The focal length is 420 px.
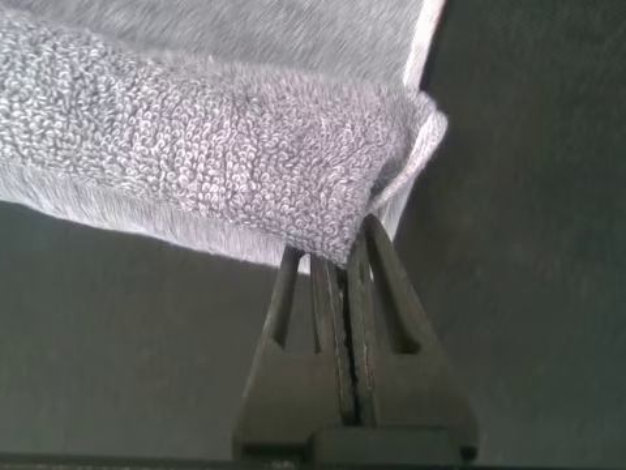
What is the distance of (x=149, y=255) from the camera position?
0.193 metres

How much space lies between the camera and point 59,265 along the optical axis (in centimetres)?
19.6

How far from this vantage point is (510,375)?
0.678ft

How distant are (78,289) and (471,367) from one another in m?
0.194

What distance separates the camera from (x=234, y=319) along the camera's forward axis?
203 mm

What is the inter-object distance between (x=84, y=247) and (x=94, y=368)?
7.0 centimetres

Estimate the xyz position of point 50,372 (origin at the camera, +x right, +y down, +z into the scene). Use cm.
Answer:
(-14.0, 7.3, 21.9)

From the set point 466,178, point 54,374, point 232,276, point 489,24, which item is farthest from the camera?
point 54,374

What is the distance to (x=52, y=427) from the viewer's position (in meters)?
0.232

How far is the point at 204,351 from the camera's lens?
0.211 meters

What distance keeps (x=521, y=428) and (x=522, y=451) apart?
0.051ft

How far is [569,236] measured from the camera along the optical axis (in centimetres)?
18.2

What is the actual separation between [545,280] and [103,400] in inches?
9.07

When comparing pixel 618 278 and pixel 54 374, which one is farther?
pixel 54 374

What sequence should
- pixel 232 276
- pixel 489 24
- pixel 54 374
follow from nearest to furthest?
1. pixel 489 24
2. pixel 232 276
3. pixel 54 374

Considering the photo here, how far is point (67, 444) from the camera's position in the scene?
0.236 meters

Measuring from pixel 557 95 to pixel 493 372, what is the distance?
0.128 m

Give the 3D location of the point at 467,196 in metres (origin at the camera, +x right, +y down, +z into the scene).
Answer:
(0.064, -0.016, 0.177)

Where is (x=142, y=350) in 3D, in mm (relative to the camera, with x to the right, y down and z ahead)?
(-87, 59, 212)

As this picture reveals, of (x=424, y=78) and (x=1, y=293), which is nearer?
(x=424, y=78)

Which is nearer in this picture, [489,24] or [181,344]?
[489,24]

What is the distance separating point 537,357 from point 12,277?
0.839ft

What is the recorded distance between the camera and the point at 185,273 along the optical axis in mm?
195
